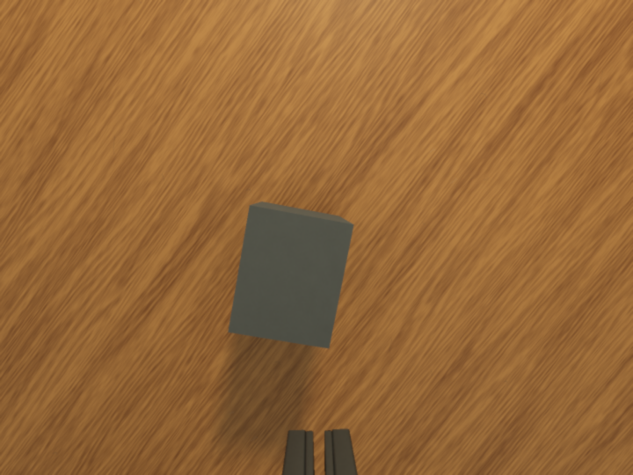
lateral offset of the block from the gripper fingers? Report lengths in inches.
left: 0.5
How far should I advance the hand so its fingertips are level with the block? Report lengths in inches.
3.4
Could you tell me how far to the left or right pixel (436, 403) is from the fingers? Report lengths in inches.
right: 3.2
